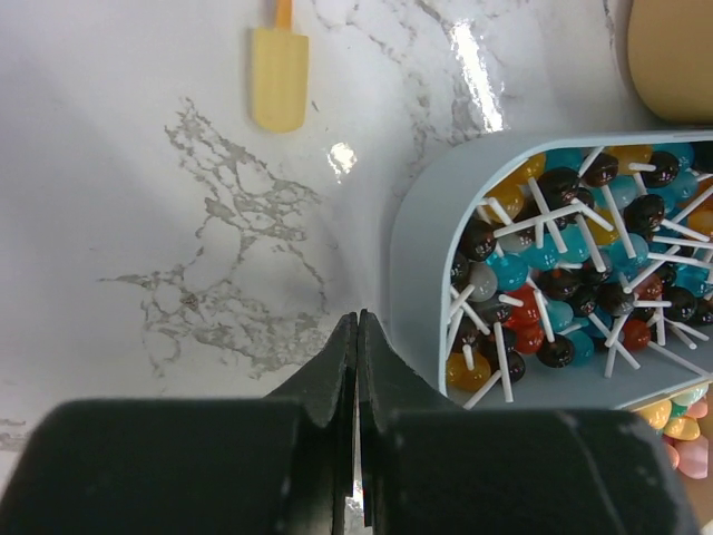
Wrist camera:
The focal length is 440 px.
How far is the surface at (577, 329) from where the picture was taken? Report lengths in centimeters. It's roughly 18.8 cm from the lens.
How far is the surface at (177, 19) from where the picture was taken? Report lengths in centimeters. It's roughly 11.4 cm from the lens.
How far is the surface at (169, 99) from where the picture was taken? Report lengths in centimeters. It's roughly 11.9 cm from the lens.
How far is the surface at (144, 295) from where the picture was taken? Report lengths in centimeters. It's roughly 13.1 cm from the lens.
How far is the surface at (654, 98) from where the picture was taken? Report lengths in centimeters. It's roughly 17.4 cm from the lens.
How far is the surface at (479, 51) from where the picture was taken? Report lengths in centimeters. It's roughly 14.9 cm from the lens.
